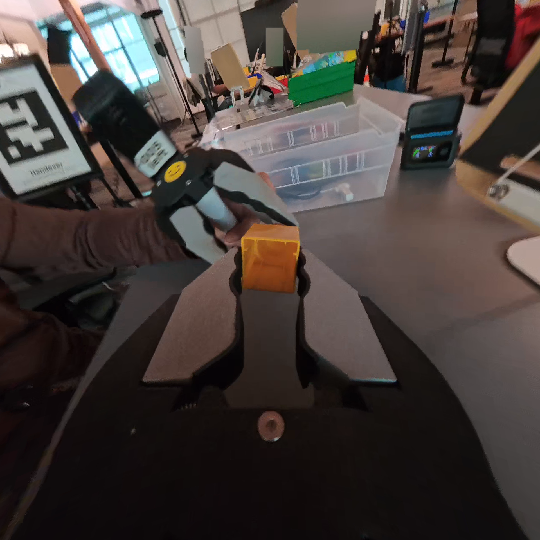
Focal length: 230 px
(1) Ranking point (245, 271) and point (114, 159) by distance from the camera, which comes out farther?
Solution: point (114, 159)
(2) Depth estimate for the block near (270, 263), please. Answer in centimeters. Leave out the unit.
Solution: 12.3
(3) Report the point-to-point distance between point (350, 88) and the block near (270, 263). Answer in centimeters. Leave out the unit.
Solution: 124.2
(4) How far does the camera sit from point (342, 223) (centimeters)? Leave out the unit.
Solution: 33.3
